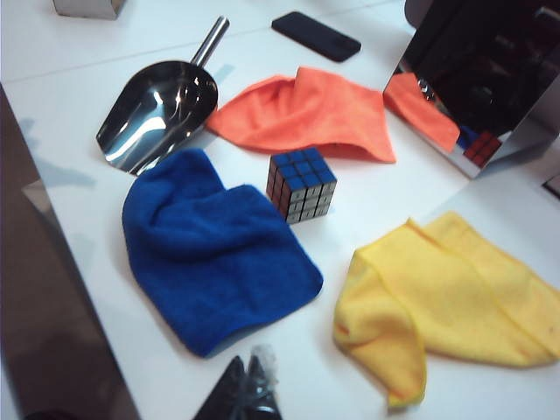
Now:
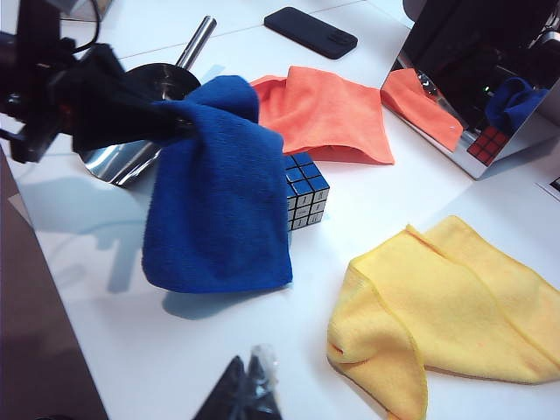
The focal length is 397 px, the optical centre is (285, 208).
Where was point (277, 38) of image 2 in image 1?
[285, 41]
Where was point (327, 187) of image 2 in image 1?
[335, 180]
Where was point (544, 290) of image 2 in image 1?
[535, 283]
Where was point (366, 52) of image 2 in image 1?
[369, 56]
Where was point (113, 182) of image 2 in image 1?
[131, 172]
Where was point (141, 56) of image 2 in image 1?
[156, 53]
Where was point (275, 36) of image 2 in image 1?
[282, 38]
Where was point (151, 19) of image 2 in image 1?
[163, 18]
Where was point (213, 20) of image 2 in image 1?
[227, 20]
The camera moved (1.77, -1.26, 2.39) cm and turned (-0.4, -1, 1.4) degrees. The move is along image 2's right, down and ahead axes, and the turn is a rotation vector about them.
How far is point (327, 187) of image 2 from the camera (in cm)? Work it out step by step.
Match in image 1: (335, 180)
Lens distortion: small
With the camera's turn undone = (335, 180) rotated by (0.4, 1, -1.4) degrees = (341, 176)
Parallax in x = 341 − 327 = 14 px
Pixels from centre = 341 − 285 = 56 px
Depth = (focal length × move right − pixels from centre × move ahead) / parallax = (397 × 1.77 − 56 × 2.39) / 14 = (702.69 − 133.84) / 14 = 568.85 / 14 = 40.6 cm
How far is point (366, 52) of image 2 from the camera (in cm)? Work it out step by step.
Match in image 1: (369, 56)
Lens distortion: small
With the camera's turn undone = (369, 56) rotated by (0.4, 1, -1.4) degrees = (373, 50)
Parallax in x = 373 − 366 = 7 px, too small to triangulate
Depth by eye ≈ 69.5 cm
